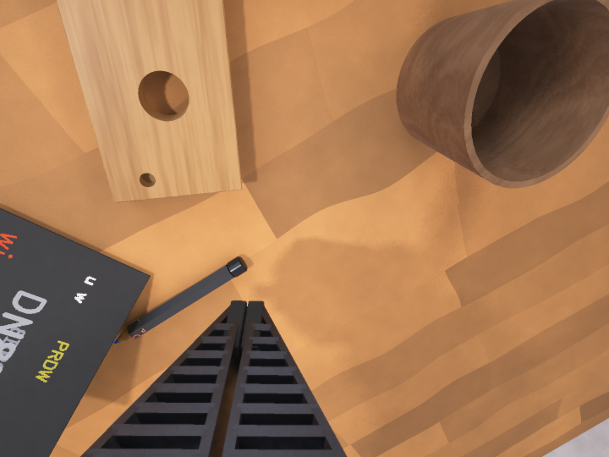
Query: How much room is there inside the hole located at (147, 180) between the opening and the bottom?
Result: 7 mm
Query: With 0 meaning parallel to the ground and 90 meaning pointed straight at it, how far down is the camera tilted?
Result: 59°
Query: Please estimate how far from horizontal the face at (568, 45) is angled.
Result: 86°
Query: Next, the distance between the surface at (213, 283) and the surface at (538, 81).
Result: 205 mm
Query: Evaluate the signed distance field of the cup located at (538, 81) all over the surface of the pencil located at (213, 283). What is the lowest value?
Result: 121 mm
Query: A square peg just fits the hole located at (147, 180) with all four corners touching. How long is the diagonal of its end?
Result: 7 mm
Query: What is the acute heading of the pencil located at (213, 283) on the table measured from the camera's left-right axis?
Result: 28°
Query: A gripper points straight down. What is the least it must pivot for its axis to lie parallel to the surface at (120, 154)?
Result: 90°
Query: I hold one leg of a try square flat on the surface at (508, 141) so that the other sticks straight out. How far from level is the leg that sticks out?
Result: 4°
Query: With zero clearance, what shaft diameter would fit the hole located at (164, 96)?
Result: 20 mm
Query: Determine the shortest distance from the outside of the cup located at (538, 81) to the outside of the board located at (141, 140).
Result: 87 mm
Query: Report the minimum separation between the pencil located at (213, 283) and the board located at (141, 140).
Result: 46 mm
